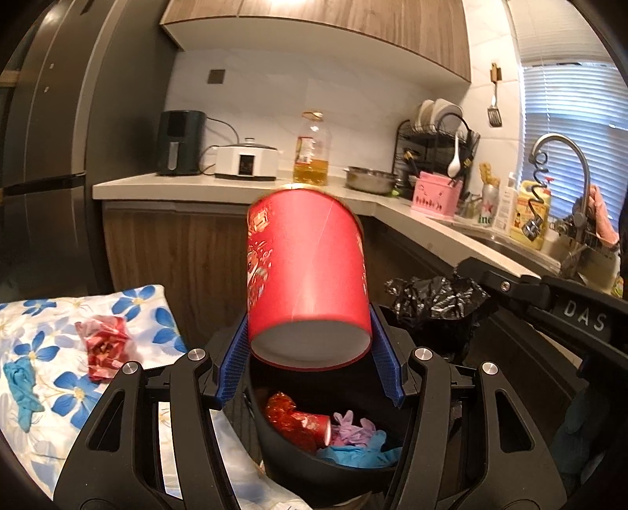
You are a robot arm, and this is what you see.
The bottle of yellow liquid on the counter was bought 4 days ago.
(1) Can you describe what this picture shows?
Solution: A gripper holds a red paper cup above a black bin in a kitchen, with a floral-covered surface to the left and a counter with appliances behind.
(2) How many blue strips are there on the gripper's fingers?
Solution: Two blue strips
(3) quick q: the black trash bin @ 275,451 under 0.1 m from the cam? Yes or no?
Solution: No.
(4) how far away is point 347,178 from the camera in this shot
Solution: About 1.131 m.
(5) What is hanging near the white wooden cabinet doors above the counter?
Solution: The cabinet doors above the counter are brown wood-grain, not white, and a spatula hangs on the wall to their right.
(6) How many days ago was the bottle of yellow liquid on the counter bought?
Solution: It was bought 4 days ago.
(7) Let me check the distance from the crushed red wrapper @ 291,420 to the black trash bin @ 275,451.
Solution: About 0.158 m.
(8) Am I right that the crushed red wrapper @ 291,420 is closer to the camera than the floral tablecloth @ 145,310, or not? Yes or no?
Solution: Yes.
